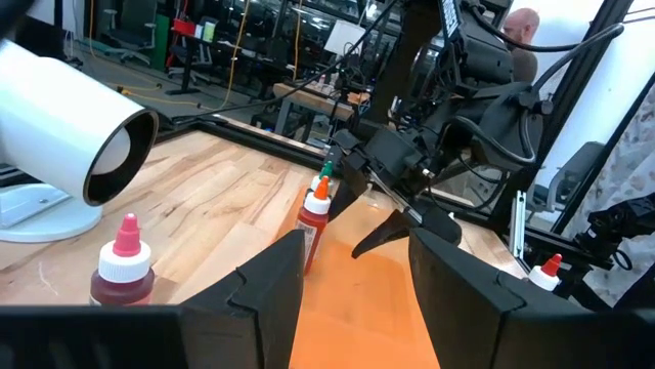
What side-to-side motion aligns the claw with the pink-topped bottle at pixel (123,272)? Tell me briefly. -> About 0.133 meters to the left.
In the wrist image, what vertical offset does the pink-topped bottle at pixel (123,272) have from the end effector's pointing axis? Answer in a sentence. -> The pink-topped bottle at pixel (123,272) is 0.059 meters down.
Teleop check — nudging the hand 0.04 meters forward, would it still be short of the pink-topped bottle at pixel (123,272)? -> Yes.
